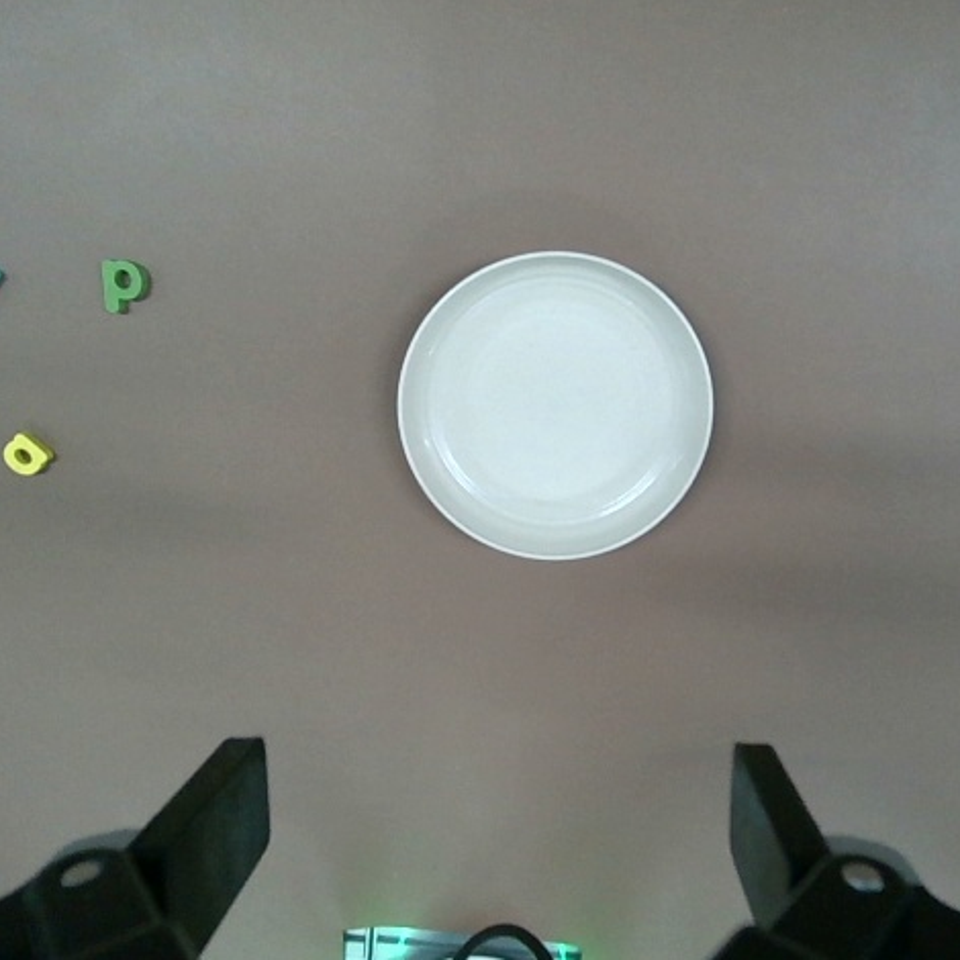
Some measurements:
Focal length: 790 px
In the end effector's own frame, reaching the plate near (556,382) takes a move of 13 millimeters to the right, 77 millimeters up and 361 millimeters forward.
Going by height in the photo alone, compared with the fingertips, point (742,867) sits lower.
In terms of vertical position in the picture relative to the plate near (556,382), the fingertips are further down.
